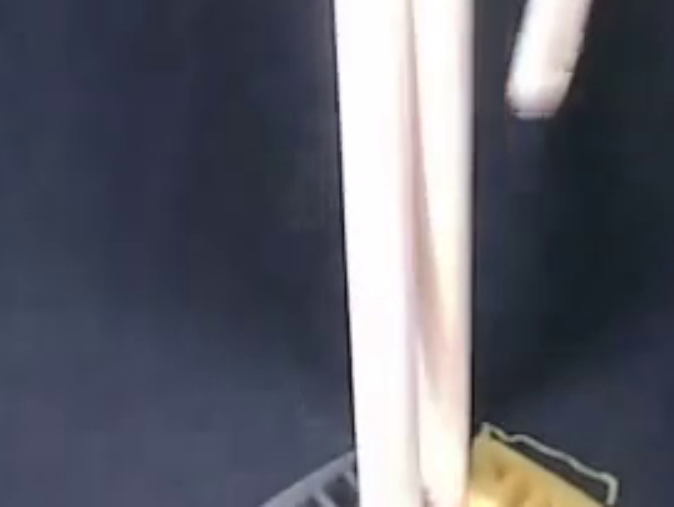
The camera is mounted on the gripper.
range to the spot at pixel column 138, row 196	134 millimetres
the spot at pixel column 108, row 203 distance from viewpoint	135 millimetres
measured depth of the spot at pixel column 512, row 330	132 millimetres
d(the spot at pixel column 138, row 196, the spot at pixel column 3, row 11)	24 millimetres
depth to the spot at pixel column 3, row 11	129 millimetres
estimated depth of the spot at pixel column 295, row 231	133 millimetres
